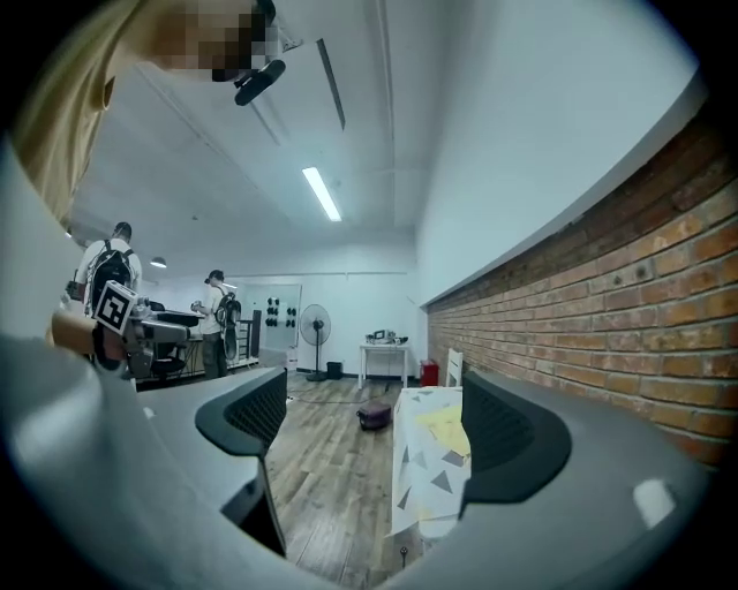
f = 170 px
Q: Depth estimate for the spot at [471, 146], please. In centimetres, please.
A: Looks like 79.3 cm.
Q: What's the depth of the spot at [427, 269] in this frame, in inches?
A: Somewhere near 95.2 in.
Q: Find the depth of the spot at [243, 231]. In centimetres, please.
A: It's 403.1 cm away.
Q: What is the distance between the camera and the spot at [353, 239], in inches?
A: I'd say 145.6 in.
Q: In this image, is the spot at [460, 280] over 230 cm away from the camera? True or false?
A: False
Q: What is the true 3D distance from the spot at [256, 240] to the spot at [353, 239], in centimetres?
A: My estimate is 265.0 cm.
